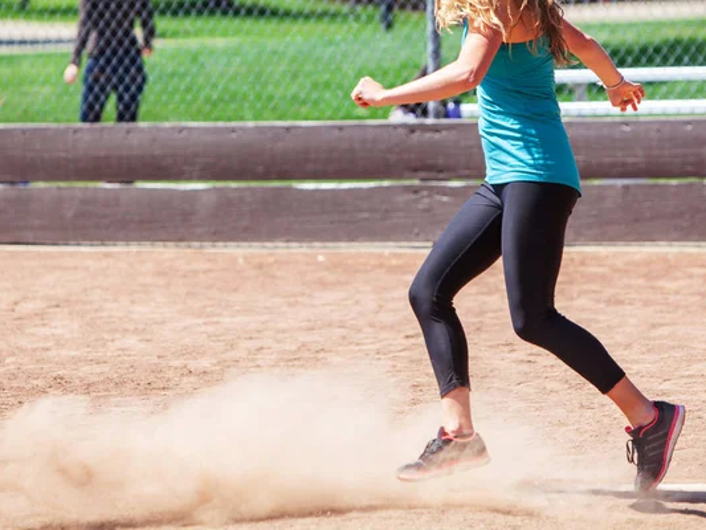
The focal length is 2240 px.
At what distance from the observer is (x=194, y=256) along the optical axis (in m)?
16.9

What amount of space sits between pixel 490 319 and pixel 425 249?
4490mm

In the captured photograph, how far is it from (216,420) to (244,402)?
0.57m

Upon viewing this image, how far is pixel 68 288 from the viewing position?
1480cm

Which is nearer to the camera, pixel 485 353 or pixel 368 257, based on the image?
pixel 485 353

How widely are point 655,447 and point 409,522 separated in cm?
86

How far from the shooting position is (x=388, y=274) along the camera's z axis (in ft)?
50.6

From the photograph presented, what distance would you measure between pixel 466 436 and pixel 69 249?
34.8 ft

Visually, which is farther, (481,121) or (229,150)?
(229,150)

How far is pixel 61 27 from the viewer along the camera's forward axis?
3572 centimetres

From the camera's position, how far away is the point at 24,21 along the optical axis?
91.6ft

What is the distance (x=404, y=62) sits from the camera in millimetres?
23376

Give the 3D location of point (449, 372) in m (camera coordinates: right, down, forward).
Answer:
(0.31, 0.35, 7.27)

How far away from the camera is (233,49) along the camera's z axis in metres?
25.1

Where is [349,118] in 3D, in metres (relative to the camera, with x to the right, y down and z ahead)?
(-0.04, -1.61, 24.63)

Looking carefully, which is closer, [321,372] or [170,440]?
[170,440]

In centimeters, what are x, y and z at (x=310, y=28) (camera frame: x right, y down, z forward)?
(-44, -245, 2318)

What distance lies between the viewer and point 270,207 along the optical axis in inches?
674

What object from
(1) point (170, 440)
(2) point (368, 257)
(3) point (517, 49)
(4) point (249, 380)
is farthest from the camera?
(2) point (368, 257)

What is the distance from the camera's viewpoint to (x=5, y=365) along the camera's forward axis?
10.9 metres

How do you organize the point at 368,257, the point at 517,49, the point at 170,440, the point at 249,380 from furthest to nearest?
the point at 368,257 > the point at 249,380 > the point at 170,440 > the point at 517,49

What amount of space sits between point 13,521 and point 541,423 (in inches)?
104

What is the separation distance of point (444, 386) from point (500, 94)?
3.23 feet
